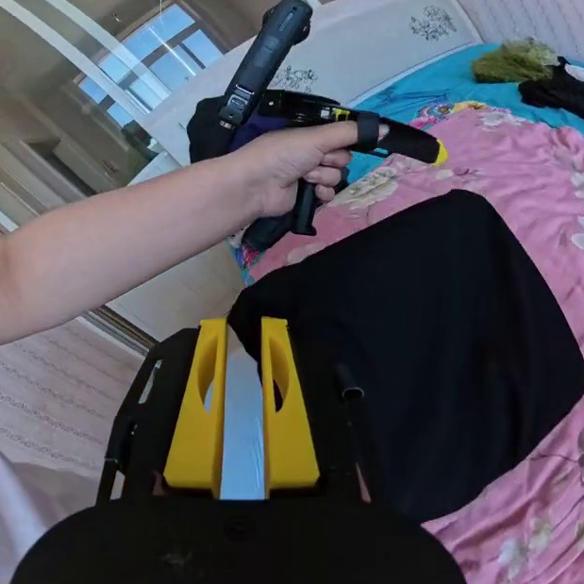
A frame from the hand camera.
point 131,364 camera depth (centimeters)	122.7
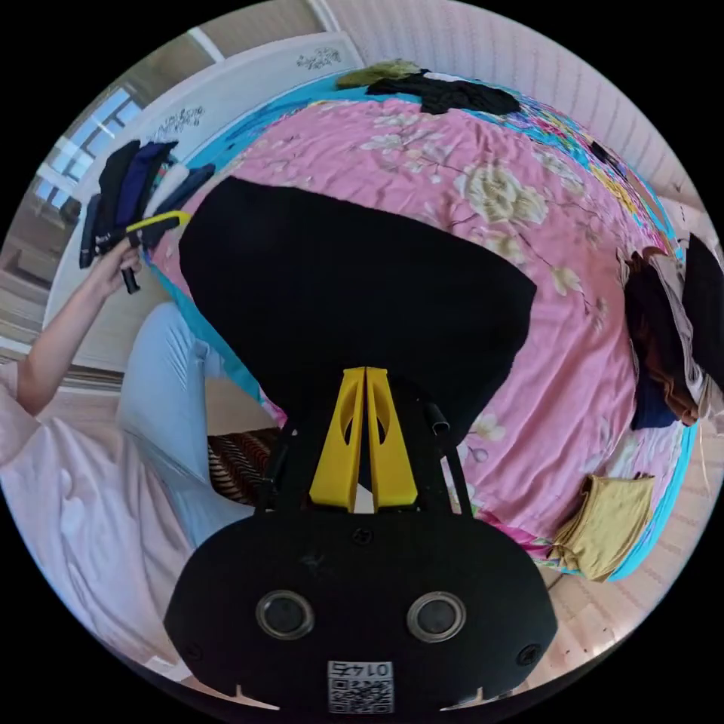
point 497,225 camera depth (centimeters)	20.9
